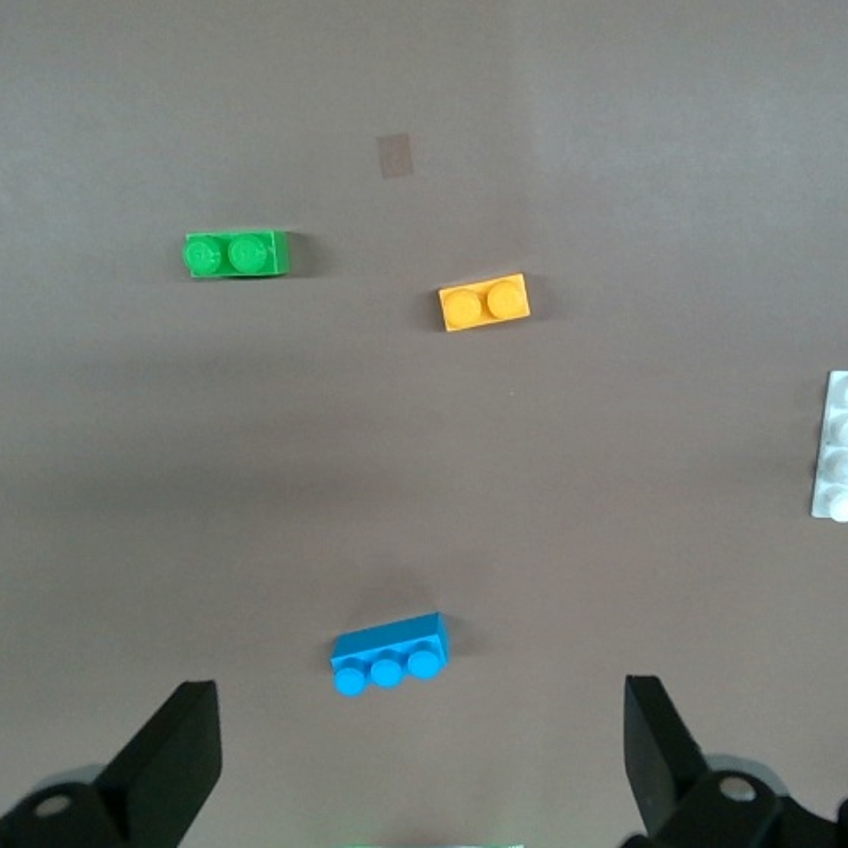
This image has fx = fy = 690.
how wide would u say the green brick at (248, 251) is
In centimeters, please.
3.0cm

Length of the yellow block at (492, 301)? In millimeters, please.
59mm

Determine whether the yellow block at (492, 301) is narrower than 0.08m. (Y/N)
Y

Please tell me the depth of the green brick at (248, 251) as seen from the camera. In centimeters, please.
47.1cm

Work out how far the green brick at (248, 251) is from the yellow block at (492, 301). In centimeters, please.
17.2cm

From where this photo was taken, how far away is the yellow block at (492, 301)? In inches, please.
19.2in

